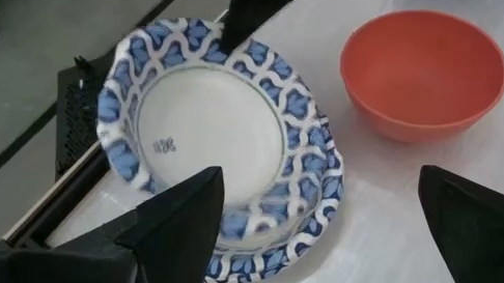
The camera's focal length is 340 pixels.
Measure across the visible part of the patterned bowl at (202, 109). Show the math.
True size ~ 21.7 cm
Opposite edges: (132, 33), (309, 246)
Apparent size = sqrt((309 - 132)**2 + (246 - 33)**2) = 277 px
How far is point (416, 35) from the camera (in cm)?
37.1
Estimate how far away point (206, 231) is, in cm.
9.1
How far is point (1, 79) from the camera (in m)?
1.552
